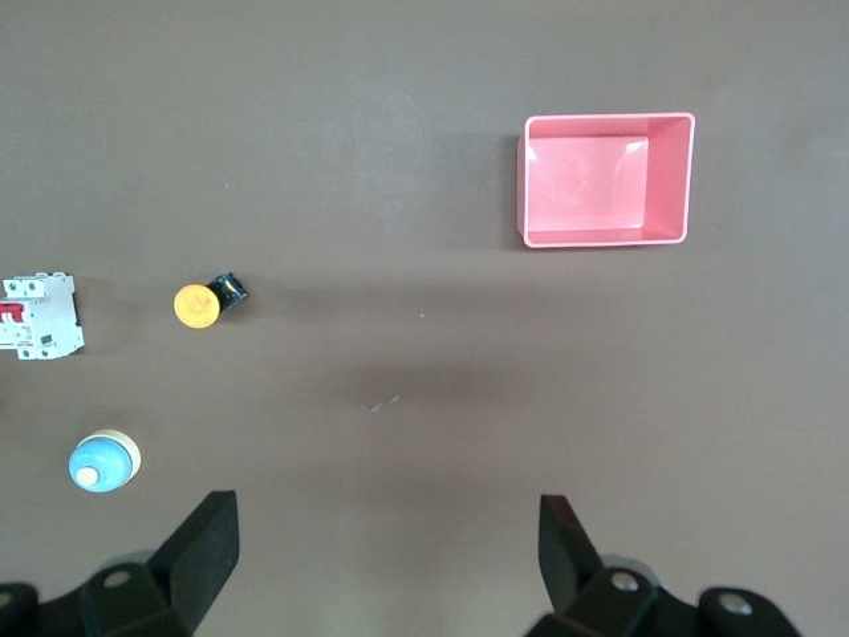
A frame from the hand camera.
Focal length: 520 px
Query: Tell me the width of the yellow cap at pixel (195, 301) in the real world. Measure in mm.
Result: 39
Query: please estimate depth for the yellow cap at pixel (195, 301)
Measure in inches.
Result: 17.5
